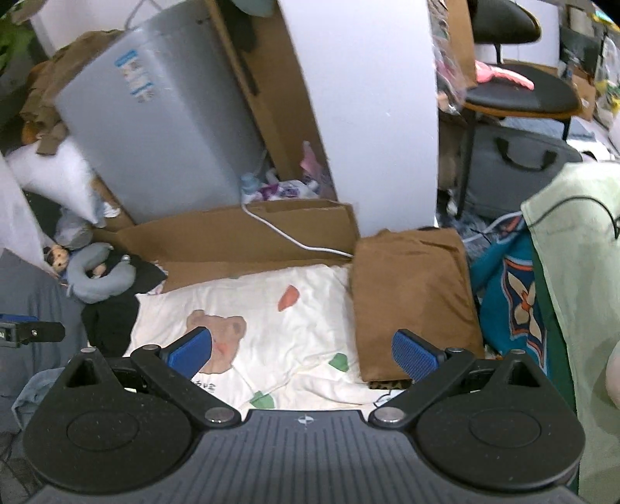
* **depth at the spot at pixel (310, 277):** 0.81 metres.
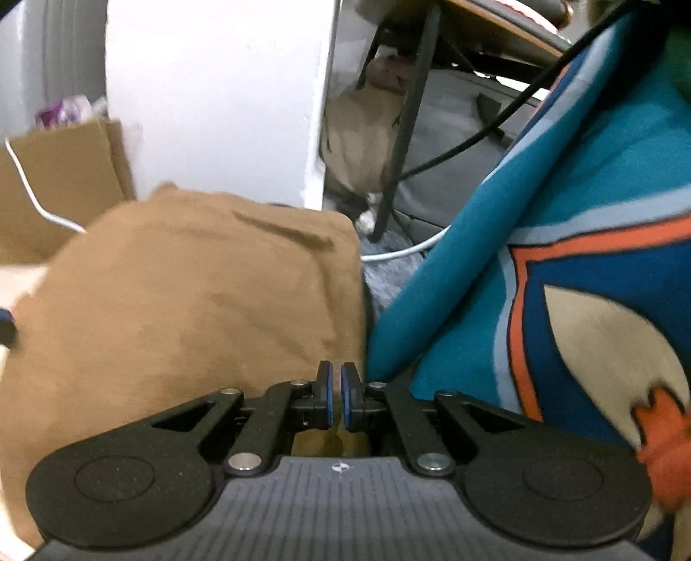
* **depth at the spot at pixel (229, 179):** 0.31 metres.
